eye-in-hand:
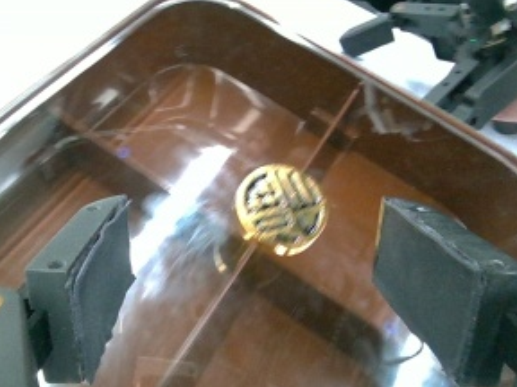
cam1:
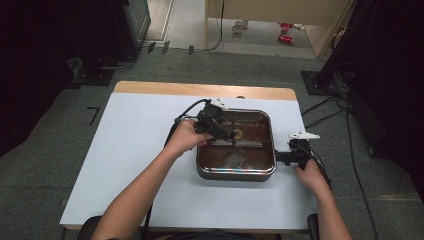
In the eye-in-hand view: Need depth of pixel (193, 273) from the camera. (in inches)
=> 8.3 in
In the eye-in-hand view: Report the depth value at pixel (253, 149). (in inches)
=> 10.1 in
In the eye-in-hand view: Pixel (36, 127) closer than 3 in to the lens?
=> No
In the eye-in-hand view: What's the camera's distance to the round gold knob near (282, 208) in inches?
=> 5.5 in
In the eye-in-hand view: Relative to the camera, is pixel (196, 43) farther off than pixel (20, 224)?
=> Yes
